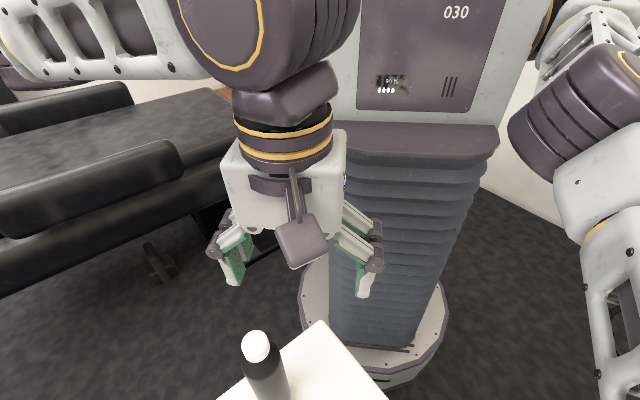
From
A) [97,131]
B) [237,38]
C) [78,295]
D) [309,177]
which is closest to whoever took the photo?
[237,38]

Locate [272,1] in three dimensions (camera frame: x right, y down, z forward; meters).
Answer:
(-0.018, -0.074, 0.109)

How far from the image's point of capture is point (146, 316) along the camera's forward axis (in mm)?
1387

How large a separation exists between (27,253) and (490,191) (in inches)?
93.20

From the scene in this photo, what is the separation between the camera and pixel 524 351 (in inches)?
48.57

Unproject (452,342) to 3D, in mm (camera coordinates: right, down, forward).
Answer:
(576, 619, 1268)

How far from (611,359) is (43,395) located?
173.2 centimetres

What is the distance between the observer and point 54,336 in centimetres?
132.5

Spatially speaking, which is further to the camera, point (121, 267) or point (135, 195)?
point (121, 267)

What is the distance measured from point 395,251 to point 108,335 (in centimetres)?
139.9

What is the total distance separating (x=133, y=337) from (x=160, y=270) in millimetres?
303

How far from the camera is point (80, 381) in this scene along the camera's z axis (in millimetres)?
1184

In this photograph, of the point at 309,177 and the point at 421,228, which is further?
the point at 421,228

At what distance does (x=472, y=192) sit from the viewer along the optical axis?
1.839 ft

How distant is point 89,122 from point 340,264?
1260 mm

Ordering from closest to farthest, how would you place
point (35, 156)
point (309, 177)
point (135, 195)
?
1. point (309, 177)
2. point (135, 195)
3. point (35, 156)

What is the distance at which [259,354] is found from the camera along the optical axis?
0.914 ft

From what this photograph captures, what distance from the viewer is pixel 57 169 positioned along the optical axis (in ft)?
3.235

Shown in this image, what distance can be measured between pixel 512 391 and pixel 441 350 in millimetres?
272

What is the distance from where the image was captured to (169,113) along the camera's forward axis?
130.4 cm

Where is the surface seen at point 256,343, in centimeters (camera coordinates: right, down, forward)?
(-6.2, 14.0, 28.6)

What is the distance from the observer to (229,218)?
0.902ft
